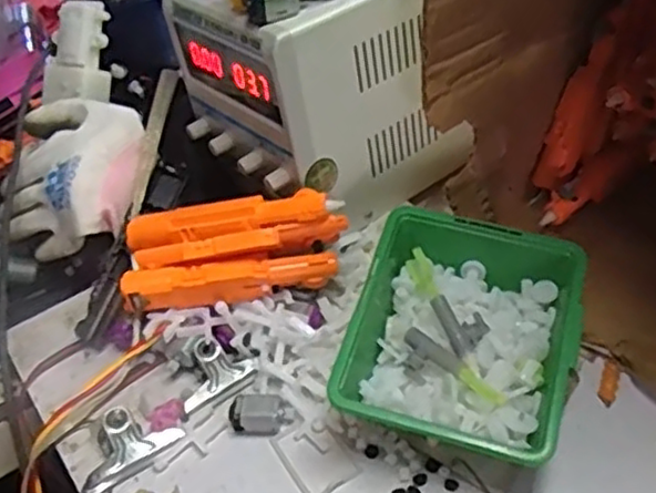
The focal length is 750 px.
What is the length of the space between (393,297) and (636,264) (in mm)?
154

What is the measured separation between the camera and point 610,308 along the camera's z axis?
0.43 metres

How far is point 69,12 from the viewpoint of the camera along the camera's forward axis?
0.52m

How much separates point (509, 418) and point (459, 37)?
0.20m

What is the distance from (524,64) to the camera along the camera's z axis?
1.468 feet

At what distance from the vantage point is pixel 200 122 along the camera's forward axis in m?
0.50

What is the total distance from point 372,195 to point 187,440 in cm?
18.4

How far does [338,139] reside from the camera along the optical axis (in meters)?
0.44

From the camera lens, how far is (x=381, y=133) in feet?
1.49

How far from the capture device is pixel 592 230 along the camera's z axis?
0.46 metres

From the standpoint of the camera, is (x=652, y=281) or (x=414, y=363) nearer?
(x=414, y=363)

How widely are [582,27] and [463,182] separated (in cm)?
12.5

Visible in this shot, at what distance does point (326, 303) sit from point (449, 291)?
0.255 ft

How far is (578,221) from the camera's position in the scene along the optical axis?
1.537 ft

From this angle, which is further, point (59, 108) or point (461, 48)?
point (59, 108)

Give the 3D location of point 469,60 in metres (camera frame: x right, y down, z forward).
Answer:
(0.079, -0.104, 0.413)

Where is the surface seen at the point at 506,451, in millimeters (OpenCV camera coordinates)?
(83, 95, 346)

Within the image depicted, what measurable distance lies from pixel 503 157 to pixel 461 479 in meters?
0.20

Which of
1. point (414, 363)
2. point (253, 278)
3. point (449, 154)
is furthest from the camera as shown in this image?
point (449, 154)

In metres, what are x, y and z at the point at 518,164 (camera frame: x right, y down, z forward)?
(0.123, -0.053, 0.479)

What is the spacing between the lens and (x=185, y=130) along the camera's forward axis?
0.50 meters

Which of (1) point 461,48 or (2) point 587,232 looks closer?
(1) point 461,48

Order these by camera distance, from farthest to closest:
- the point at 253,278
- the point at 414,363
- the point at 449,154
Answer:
the point at 449,154 → the point at 253,278 → the point at 414,363
